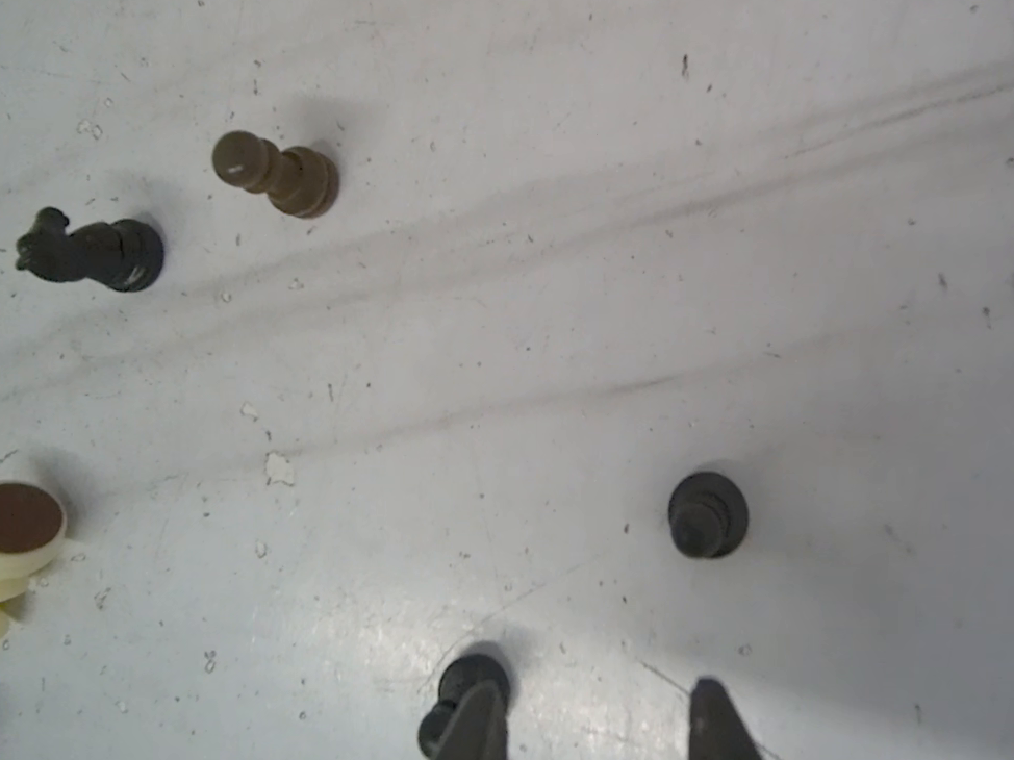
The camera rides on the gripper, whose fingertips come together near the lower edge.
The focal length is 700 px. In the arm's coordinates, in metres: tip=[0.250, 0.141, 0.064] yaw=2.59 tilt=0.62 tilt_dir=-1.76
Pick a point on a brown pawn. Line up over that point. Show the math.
Brown pawn: pixel (297, 176)
Going straight down, the gripper lands at: (655, 620)
Error right in the image ≈ -0.079 m
Error up in the image ≈ 0.088 m
Image right, in the arm's axes = (cos(yaw), sin(yaw)) = (cos(2.59), sin(2.59)) = (-0.852, 0.524)
Image up, in the arm's axes = (-sin(yaw), cos(yaw)) = (-0.524, -0.852)
Move = error right · image right + error up · image up = -0.079 · (-0.852, 0.524) + 0.088 · (-0.524, -0.852) = (0.021, -0.116) m
New position = tip + move = (0.250, 0.141) + (0.021, -0.116) = (0.271, 0.025) m
Length of the move = √(0.021² + (-0.116)²) = 0.118 m
Lined up before moving (within 0.02 m)? 0.118 ≥ 0.02, so no
